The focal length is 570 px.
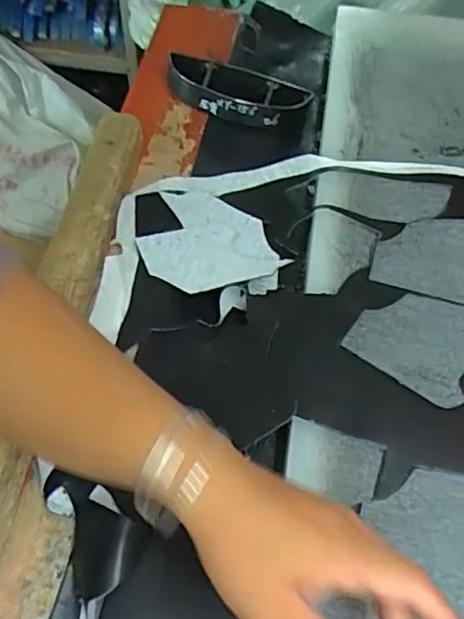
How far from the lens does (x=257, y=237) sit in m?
0.584

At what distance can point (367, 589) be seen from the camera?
0.280m

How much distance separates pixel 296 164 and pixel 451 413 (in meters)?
0.300

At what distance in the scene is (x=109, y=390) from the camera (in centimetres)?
31.2

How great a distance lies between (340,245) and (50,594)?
37.7 centimetres

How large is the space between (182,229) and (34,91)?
1.150m

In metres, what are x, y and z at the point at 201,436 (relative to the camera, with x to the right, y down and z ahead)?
(-0.017, 0.070, 0.316)

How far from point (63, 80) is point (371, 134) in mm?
1112

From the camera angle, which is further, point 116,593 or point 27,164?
point 27,164

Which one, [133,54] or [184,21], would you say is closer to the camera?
[184,21]

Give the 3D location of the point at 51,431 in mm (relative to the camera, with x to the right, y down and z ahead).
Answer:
(-99, 67, 312)

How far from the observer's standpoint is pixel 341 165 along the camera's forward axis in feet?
2.014

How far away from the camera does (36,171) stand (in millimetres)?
1512

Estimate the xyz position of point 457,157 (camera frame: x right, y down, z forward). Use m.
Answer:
(0.247, -0.167, 0.624)

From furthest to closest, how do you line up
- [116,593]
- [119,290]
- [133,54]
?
1. [133,54]
2. [119,290]
3. [116,593]

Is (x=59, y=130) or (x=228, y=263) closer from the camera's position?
(x=228, y=263)

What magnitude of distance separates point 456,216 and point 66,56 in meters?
1.260

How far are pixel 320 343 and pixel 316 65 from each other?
0.444 metres

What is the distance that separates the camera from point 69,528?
16.19 inches

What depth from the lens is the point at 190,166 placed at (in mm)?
618

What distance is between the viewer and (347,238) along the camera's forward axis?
54.9cm

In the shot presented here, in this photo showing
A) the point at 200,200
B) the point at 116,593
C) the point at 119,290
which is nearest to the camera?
the point at 116,593

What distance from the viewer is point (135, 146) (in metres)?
0.600
